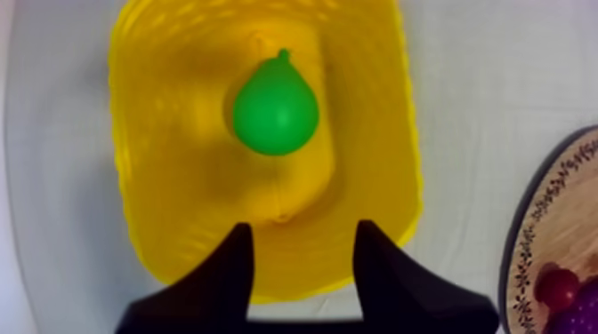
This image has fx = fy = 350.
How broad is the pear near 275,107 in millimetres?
64 mm
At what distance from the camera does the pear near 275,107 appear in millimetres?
239 mm
